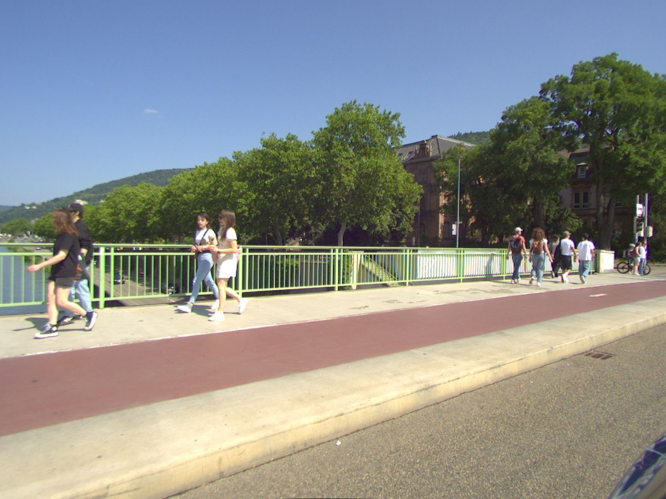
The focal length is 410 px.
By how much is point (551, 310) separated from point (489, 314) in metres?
1.51

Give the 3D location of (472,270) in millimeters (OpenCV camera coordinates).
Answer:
(4495, 659, 13430)

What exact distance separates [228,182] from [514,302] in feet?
155

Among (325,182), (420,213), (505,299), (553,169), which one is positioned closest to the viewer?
(505,299)

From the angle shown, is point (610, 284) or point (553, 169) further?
point (553, 169)

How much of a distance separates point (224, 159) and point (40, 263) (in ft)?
178

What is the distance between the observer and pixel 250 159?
1834 inches

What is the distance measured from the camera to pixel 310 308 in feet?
24.8

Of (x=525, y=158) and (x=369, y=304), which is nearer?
(x=369, y=304)

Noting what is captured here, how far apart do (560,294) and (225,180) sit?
45.2m

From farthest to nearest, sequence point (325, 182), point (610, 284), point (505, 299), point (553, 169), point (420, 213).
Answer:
point (420, 213) > point (553, 169) > point (325, 182) > point (610, 284) > point (505, 299)

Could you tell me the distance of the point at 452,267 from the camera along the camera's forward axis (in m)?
12.8

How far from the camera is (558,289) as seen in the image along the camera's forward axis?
38.6 feet

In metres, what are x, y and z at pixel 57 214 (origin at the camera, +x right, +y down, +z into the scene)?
(-3.38, -0.41, 5.02)

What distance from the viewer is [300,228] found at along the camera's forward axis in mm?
72099

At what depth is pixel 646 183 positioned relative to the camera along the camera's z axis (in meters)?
40.0

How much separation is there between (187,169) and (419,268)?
67415 mm

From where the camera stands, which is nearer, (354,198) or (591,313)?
(591,313)

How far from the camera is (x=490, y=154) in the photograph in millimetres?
47423

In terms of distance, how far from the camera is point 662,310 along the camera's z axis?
868 centimetres

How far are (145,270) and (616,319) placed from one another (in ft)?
27.4

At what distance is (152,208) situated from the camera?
232 feet

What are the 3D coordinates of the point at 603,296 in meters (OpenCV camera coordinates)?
(6.83, 1.14, 10.55)
